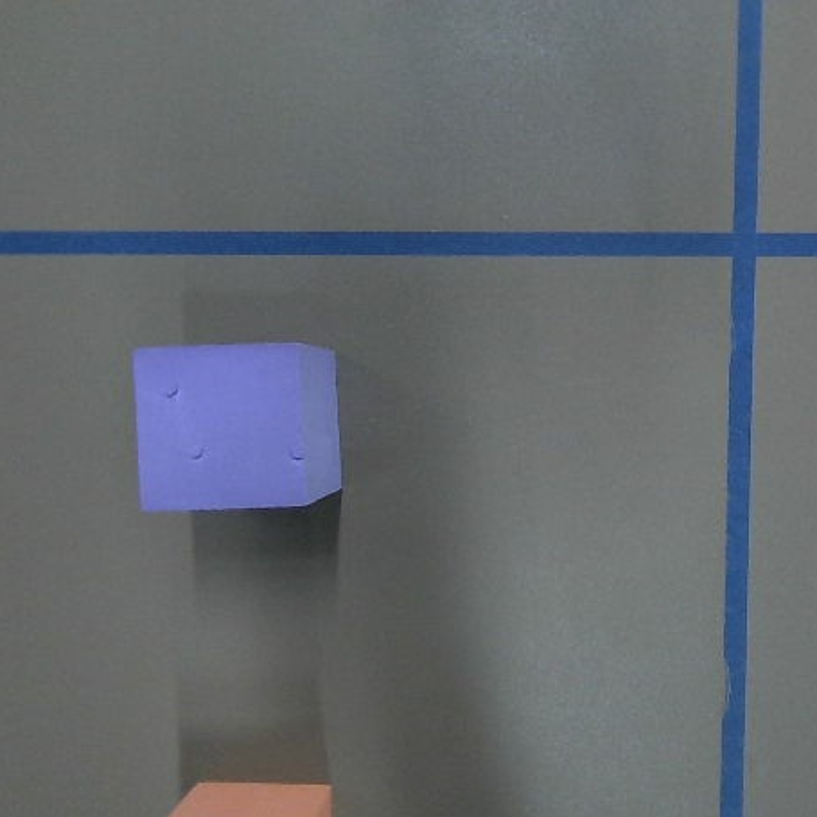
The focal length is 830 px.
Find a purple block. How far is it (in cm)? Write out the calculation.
Location: (237, 430)
Opposite edges: (235, 346), (240, 507)
Span in pixels = sqrt((240 - 235)^2 + (507 - 346)^2) = 161 px
True span: about 5.9 cm
Depth = focal length * true span / span in pixels = 830 * 5.9 / 161 = 30.4 cm
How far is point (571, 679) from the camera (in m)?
0.37
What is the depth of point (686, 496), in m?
0.36
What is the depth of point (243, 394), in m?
0.30
